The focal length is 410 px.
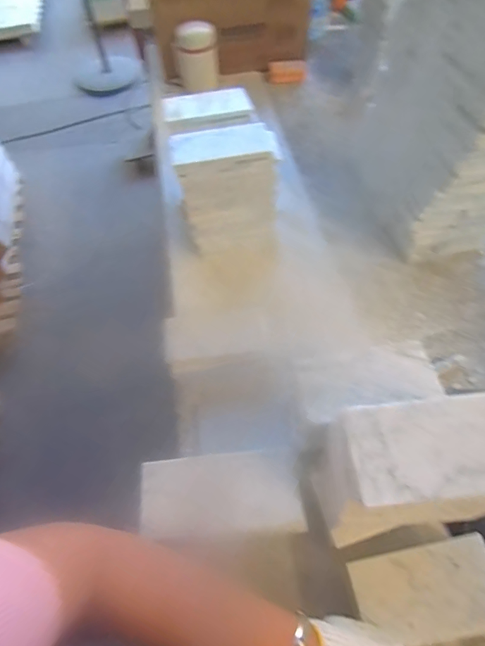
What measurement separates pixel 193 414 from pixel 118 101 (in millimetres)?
2465

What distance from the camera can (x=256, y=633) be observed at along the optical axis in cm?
39.7

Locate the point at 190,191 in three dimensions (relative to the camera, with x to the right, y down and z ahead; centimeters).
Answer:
(-8.3, -21.2, 66.0)

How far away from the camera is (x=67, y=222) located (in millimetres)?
2003

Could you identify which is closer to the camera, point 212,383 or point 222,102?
point 212,383

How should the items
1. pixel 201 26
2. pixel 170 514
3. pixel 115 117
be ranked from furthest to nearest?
pixel 115 117 > pixel 201 26 > pixel 170 514

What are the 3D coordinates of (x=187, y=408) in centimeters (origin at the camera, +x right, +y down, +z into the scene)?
(-8.3, 13.1, 62.6)

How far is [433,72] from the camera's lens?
0.614 meters

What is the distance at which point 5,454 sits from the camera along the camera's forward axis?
1.305 metres

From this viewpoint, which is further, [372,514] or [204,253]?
[204,253]

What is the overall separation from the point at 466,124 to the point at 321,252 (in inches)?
11.48

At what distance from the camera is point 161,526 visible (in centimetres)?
41.8

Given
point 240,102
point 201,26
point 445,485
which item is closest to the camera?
point 445,485

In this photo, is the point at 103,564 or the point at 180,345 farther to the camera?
the point at 180,345

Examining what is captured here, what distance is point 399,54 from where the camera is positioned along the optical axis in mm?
698

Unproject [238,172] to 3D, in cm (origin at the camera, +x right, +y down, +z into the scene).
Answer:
(-0.6, -23.9, 65.0)

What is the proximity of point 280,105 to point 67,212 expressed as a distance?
52.65 inches

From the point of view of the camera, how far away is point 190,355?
24.81 inches

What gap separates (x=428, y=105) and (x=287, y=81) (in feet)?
1.937

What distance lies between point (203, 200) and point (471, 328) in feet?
1.673

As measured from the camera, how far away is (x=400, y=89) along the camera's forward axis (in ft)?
2.329

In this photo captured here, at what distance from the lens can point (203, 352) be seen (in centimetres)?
63.5

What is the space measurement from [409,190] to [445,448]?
1.766ft
